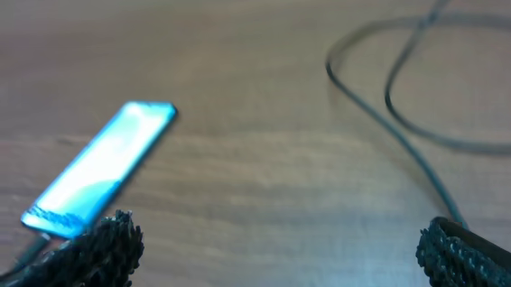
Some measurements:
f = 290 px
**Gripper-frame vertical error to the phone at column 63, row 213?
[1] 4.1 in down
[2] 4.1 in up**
1

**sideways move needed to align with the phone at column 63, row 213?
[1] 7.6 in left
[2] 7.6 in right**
1

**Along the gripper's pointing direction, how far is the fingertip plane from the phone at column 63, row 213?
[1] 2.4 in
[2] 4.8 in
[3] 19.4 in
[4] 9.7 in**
2

